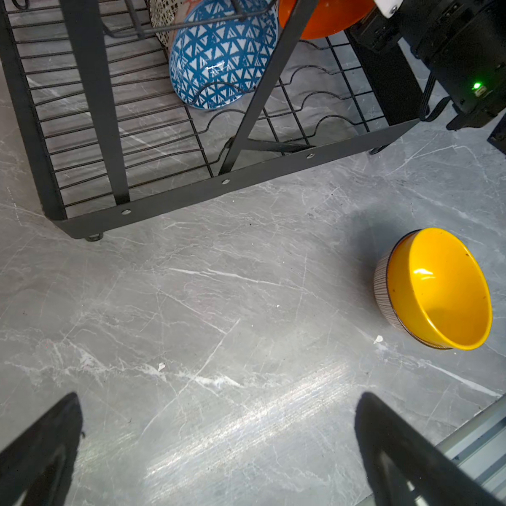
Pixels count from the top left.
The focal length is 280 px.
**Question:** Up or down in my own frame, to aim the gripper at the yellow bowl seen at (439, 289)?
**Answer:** Down.

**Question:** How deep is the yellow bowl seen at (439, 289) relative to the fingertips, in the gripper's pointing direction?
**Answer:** 20 cm.

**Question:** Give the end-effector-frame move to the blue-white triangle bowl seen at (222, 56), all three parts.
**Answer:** Left by 0 cm / up by 13 cm / forward by 33 cm.

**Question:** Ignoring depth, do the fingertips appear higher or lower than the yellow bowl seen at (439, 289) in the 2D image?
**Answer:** Lower.

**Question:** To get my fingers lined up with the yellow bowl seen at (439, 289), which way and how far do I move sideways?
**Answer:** Right by 24 cm.

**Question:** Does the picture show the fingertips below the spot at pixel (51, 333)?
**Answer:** Yes.

